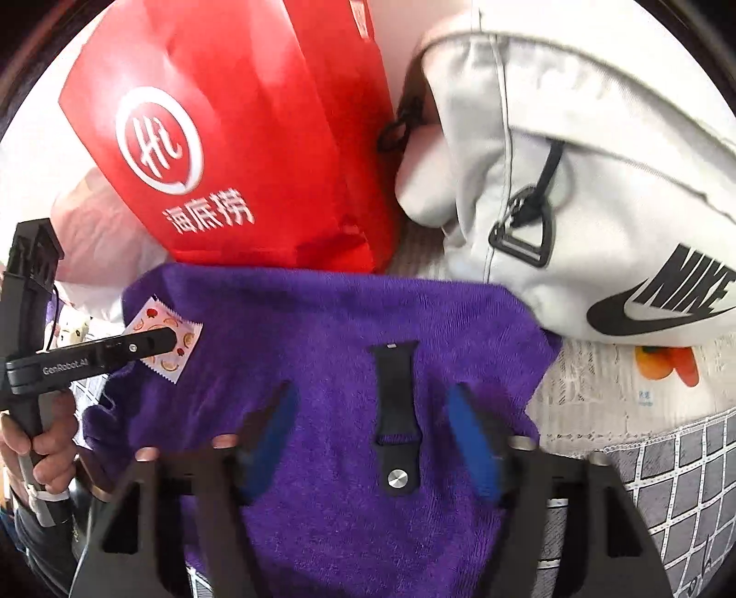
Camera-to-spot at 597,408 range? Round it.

13 centimeters

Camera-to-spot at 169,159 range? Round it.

12 centimeters

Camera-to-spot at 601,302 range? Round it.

12 centimeters

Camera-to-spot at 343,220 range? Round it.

15 centimeters

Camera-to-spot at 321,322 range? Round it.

19 centimeters

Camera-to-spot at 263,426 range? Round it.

8 centimeters

